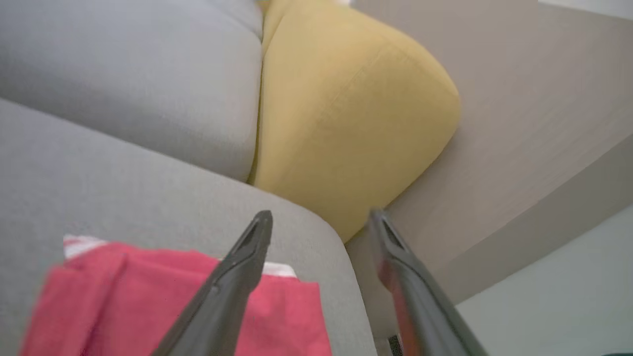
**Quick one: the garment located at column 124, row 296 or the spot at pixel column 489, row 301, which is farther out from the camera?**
spot at pixel column 489, row 301

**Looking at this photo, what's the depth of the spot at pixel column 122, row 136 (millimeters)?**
420

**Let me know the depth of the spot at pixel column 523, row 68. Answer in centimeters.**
41.8

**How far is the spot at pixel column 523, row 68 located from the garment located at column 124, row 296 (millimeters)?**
626

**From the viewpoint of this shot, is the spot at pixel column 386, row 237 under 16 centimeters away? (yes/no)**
Yes

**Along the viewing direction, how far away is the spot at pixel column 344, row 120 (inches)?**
16.7

